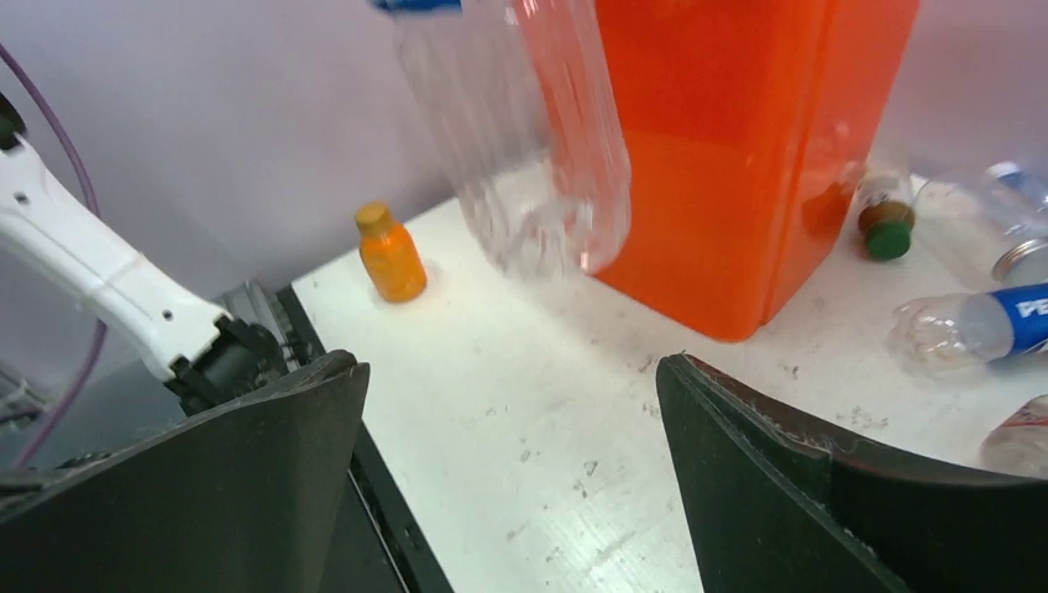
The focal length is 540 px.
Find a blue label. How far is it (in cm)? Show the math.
Pixel: (1023, 302)
Endpoints: (1018, 287), (1027, 352)
Apparent size = sqrt((1027 - 1018)^2 + (352 - 287)^2) = 66 px
Physical size ≈ 5.3 cm
Distance = focal length * physical size / apparent size = 540 * 5.3 / 66 = 43.4 cm
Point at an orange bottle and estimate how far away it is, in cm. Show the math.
Pixel: (391, 260)
Endpoints: (364, 205), (411, 298)
Apparent size = sqrt((411 - 364)^2 + (298 - 205)^2) = 104 px
Physical size ≈ 12.4 cm
Distance = focal length * physical size / apparent size = 540 * 12.4 / 104 = 64.4 cm
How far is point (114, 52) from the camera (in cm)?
53.6
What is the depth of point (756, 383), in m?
0.491
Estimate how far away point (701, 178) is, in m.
0.417
